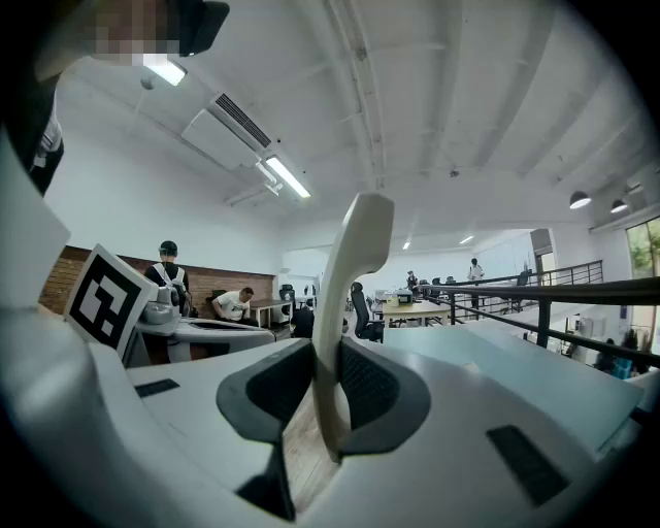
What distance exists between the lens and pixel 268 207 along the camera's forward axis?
13.261 ft

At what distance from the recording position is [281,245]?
4.558 metres

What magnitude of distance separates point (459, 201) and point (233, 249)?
547.0 centimetres

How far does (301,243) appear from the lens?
4447 millimetres

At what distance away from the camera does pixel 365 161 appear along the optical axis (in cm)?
280.4

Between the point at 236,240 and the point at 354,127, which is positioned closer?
the point at 354,127

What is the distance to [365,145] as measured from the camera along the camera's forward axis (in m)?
2.423

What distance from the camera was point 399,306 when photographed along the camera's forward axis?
6.926 feet

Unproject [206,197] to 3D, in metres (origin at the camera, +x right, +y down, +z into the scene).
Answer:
(-2.470, -1.281, 2.510)

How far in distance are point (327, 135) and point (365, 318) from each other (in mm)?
3061

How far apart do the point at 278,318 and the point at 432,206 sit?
15.774 ft

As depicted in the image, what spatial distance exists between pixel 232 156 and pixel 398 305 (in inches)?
127.72

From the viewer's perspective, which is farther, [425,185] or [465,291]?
[425,185]

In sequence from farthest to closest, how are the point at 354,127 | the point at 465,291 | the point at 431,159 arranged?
the point at 431,159
the point at 354,127
the point at 465,291

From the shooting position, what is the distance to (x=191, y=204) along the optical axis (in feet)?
7.298

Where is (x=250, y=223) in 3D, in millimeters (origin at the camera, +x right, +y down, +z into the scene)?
(-1978, -942, 3553)

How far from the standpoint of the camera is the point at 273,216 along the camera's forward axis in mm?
4346
